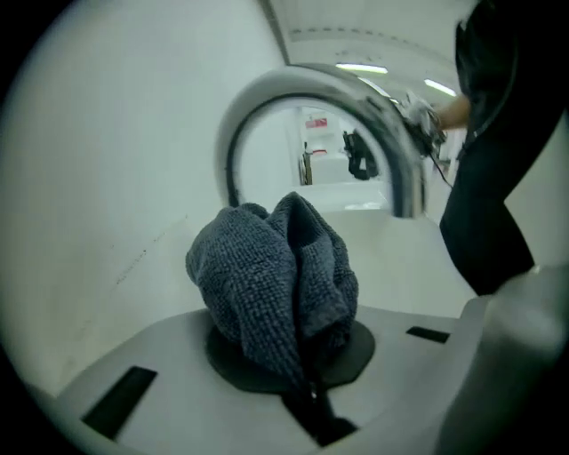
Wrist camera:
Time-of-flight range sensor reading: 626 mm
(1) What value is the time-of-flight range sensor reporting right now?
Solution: 626 mm
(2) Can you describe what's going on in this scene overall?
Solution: A fisheye view shows a crumpled bluish-grey fabric sitting on a dark pad on a pale surface, with a shiny metal piece rising behind it. Someone in dark clothing stands on the right, and the bright room behind has ceiling lights and a few blurry items in the distance.
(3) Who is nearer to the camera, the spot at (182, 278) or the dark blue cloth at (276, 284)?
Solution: the dark blue cloth at (276, 284)
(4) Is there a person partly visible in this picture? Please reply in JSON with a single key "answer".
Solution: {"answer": "yes"}
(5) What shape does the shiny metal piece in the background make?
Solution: A curved arch
